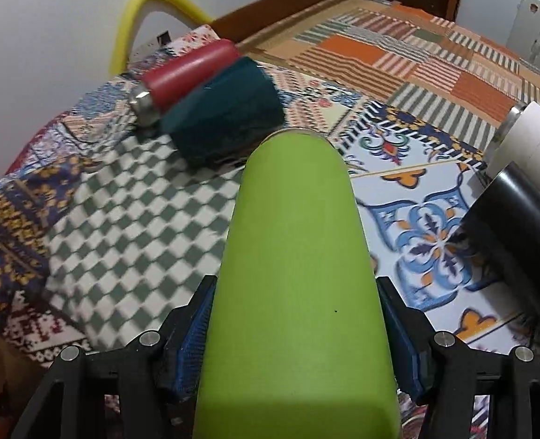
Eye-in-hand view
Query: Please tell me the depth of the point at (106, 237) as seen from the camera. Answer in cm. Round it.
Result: The estimated depth of the point at (106, 237) from the camera is 22 centimetres.
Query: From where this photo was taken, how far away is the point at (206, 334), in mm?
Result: From the viewpoint of this photo, the point at (206, 334) is 94 millimetres away.
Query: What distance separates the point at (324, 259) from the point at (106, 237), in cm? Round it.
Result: Taking depth into account, the point at (324, 259) and the point at (106, 237) are 20 centimetres apart.
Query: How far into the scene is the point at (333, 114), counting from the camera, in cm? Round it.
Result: From where the picture was taken, the point at (333, 114) is about 27 centimetres away.
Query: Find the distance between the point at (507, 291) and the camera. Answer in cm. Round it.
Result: Along the camera's viewing axis, the point at (507, 291) is 15 centimetres out.
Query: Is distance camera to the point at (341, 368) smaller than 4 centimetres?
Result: no
